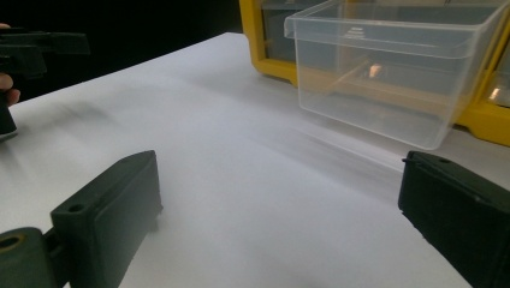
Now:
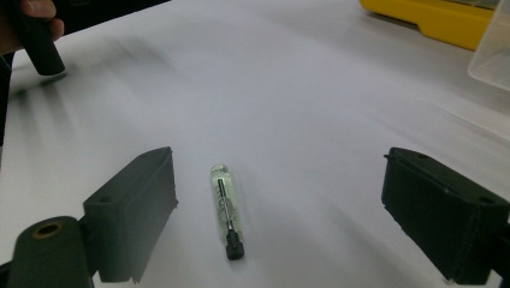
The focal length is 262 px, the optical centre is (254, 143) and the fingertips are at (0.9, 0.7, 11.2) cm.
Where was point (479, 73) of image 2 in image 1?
[307, 106]
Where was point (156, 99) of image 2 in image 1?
[99, 144]
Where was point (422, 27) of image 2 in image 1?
[293, 81]
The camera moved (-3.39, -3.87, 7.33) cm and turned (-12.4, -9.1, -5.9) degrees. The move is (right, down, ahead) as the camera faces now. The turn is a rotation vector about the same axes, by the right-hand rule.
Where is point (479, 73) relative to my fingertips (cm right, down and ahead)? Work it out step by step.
In image 1: (307, 106)
Lens distortion: small
Corrected for the turn = (307, 106) rotated by (12.4, 9.1, 5.9) degrees = (364, 51)
Parallax in x = 364 - 479 = -115 px
Pixels from centre = 364 - 254 = 110 px
Depth = (focal length * move right - pixels from centre * move ahead) / parallax = (262 * (-3.39) - 110 * 7.33) / (-115) = (-888.18 - 806.3) / (-115) = -1694.48 / (-115) = 14.7 cm
Right of the camera = (x - centre x) * depth / focal length = (479 - 254) * 14.7 / 262 = 12.6 cm
Down from the camera = (y - centre y) * depth / focal length = (73 - 143) * 14.7 / 262 = -3.9 cm
Offset = (right, down, depth) - fingertips = (12.6, -3.9, 14.7) - (0.9, 0.7, 11.2) = (11.7, -4.6, 3.5) cm
If I closed now, would that point be between the fingertips? no
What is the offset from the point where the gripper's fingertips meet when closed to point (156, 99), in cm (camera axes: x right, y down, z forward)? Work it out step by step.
In image 1: (99, 144)
Lens distortion: small
Corrected for the turn = (99, 144) rotated by (12.4, 9.1, 5.9) degrees = (151, 75)
Parallax in y = 75 - 99 = -24 px
Pixels from centre = 75 - 143 = -68 px
Depth = (focal length * move down - pixels from centre * move ahead) / parallax = (262 * (-3.87) - (-68) * 7.33) / (-24) = (-1013.94 - (-498.44)) / (-24) = -515.5 / (-24) = 21.5 cm
Right of the camera = (x - centre x) * depth / focal length = (156 - 254) * 21.5 / 262 = -8.0 cm
Down from the camera = (y - centre y) * depth / focal length = (99 - 143) * 21.5 / 262 = -3.6 cm
Offset = (right, down, depth) - fingertips = (-8.0, -3.6, 21.5) - (0.9, 0.7, 11.2) = (-8.9, -4.3, 10.3) cm
If I closed now, would that point be between the fingertips? no
